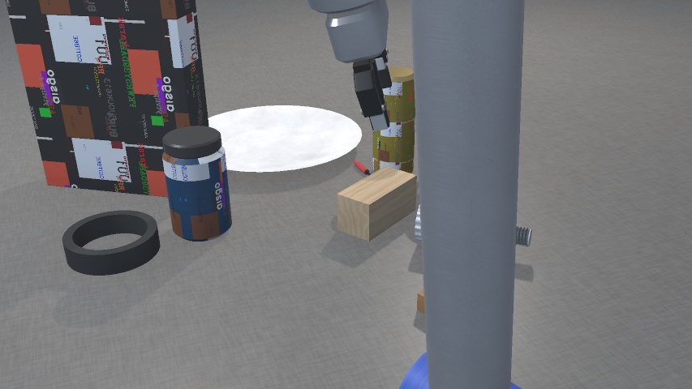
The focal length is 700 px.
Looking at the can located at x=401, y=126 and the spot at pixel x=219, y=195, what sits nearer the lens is the spot at pixel x=219, y=195.
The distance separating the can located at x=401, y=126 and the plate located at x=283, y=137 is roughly 22.5 centimeters.
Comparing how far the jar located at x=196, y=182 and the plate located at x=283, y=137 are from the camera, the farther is the plate.
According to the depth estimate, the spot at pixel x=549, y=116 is 109.1 centimeters from the camera.
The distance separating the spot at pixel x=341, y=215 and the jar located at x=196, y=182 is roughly 15.9 centimeters.
